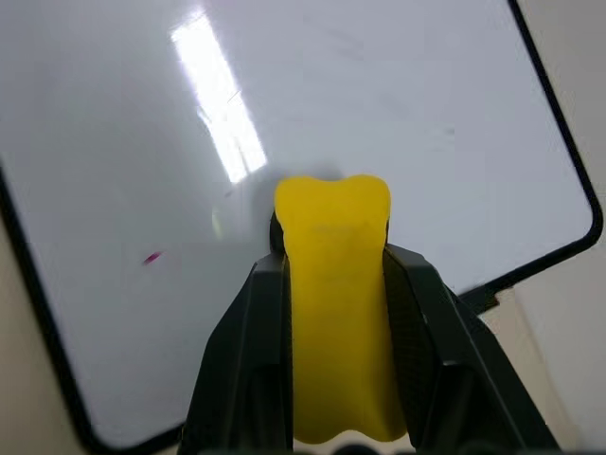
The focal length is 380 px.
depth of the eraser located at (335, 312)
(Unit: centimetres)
8.7 cm
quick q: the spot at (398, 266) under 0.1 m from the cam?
yes
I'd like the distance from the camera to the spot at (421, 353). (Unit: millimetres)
66 mm
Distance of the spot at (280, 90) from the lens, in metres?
0.114 m
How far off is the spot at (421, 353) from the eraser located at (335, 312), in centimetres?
2.5 cm
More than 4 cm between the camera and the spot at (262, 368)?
yes
